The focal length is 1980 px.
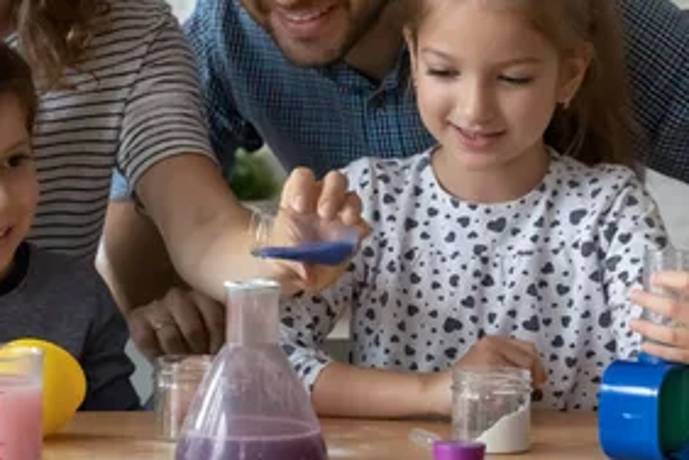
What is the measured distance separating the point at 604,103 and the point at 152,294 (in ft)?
2.18

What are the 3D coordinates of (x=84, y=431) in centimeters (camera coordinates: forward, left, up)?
(186, 24, -19)

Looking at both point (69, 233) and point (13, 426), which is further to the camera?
point (69, 233)

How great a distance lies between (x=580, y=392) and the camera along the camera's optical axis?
213cm

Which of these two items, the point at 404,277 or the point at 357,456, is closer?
the point at 357,456

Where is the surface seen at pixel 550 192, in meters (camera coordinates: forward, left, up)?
(2.16, -0.22, 0.04)

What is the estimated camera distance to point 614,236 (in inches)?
83.6

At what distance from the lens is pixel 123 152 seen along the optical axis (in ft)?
7.43

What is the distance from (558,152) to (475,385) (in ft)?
1.81

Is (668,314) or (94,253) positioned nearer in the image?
(668,314)

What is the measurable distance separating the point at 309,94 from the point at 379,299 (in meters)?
0.46

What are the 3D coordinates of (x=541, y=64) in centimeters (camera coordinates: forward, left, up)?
(208, -21, 17)

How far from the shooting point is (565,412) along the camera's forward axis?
2031 millimetres

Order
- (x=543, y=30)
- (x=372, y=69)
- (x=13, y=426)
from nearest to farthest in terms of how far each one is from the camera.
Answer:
1. (x=13, y=426)
2. (x=543, y=30)
3. (x=372, y=69)

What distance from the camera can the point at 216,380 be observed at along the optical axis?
164 cm

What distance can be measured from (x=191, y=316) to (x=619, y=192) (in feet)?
1.65

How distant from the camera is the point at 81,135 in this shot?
7.46 feet

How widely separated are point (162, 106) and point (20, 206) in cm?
34

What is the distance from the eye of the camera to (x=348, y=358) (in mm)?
2272

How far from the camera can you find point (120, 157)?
2282mm

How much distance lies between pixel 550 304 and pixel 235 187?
1.64 metres

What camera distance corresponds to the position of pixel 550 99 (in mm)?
2097

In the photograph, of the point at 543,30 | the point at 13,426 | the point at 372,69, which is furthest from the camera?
the point at 372,69
